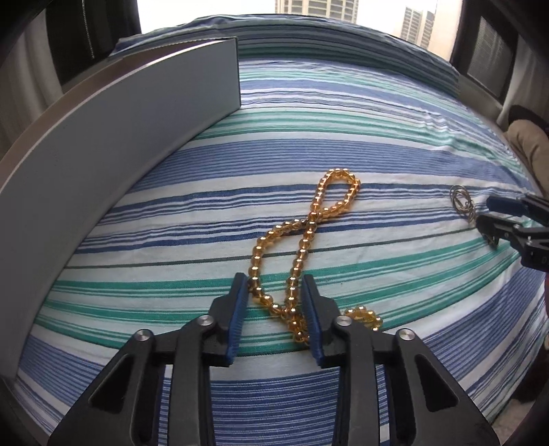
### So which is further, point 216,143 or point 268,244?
point 216,143

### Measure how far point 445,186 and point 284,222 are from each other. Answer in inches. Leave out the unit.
7.6

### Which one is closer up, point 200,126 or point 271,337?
point 271,337

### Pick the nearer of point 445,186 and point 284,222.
point 284,222

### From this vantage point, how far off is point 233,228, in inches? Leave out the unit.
5.6

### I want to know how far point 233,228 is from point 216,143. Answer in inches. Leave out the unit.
4.1

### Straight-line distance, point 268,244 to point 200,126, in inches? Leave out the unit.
6.1

